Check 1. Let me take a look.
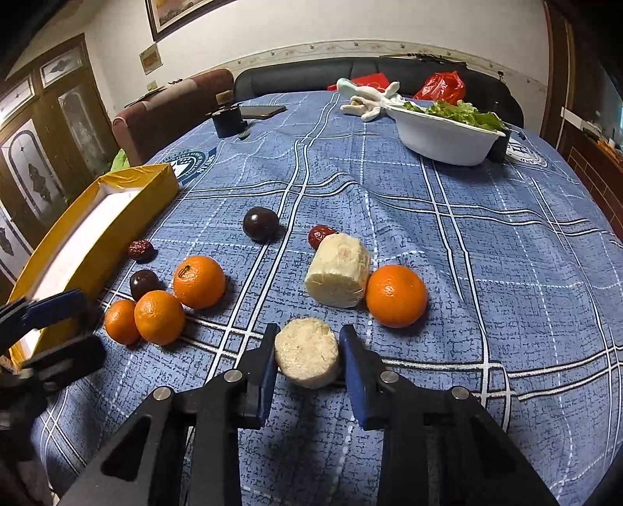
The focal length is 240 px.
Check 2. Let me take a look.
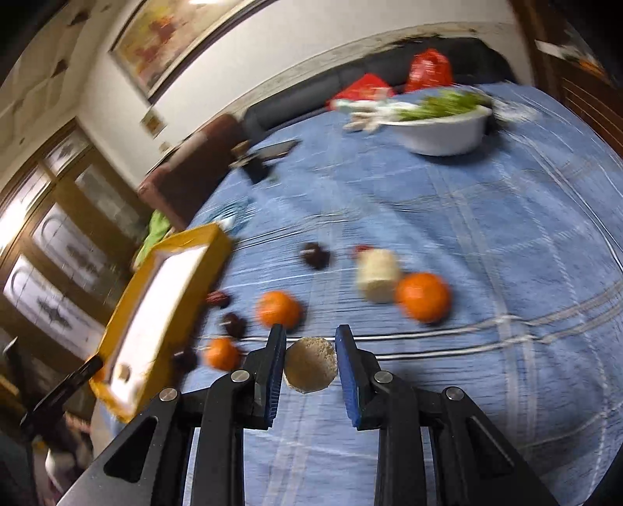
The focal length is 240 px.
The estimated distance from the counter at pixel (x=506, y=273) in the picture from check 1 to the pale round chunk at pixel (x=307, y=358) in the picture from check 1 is 159 millimetres.
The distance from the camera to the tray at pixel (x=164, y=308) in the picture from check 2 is 339 millimetres.
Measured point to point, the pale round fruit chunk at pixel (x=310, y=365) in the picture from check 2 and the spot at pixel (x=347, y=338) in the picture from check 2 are 20 millimetres apart.
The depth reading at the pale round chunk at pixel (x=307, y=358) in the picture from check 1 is 94 millimetres.
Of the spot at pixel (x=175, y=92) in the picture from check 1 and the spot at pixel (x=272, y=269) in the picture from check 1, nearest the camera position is the spot at pixel (x=272, y=269) in the picture from check 1.
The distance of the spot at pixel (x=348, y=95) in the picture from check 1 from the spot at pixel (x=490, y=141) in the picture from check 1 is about 310 millimetres.
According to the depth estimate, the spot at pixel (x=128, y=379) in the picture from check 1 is 120 millimetres from the camera.
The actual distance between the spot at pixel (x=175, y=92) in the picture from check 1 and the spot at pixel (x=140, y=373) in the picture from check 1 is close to 1572 millimetres.
